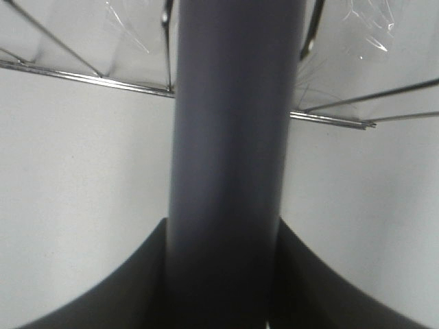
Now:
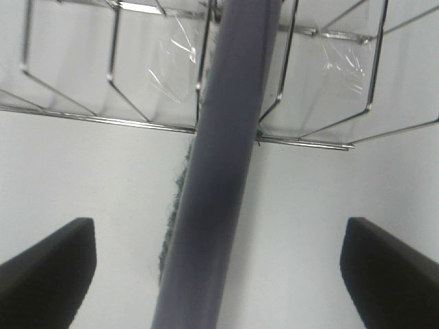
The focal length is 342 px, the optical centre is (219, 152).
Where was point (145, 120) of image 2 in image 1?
[96, 74]
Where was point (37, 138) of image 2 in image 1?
out of view
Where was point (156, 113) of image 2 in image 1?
[113, 65]
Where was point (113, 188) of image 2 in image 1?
[52, 165]
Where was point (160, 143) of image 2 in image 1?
[120, 108]
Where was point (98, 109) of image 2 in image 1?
[29, 53]
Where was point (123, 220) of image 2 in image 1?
[67, 208]
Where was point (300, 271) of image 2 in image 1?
hidden
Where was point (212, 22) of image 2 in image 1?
out of view
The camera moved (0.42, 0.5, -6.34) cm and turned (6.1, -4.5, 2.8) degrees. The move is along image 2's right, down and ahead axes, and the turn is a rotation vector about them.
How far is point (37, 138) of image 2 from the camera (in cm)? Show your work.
Match in image 1: out of view, so can't triangulate
Depth ≈ 25.3 cm
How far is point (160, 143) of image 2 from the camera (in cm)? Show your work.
Match in image 1: (120, 108)
Lens distortion: small
Without the rotation = (120, 108) rotated by (-6.1, 4.5, -2.8) degrees = (148, 149)
Disparity in x = 148 − 160 = -12 px
Pixels from centre = 148 − 219 = -71 px
Depth = (focal length × move right − pixels from centre × move ahead) ÷ disparity = (342 × 0.42 − (-71) × (-6.34)) ÷ (-12) = (143.64 − 450.14) ÷ (-12) = -306.5 ÷ (-12) = 25.5 cm
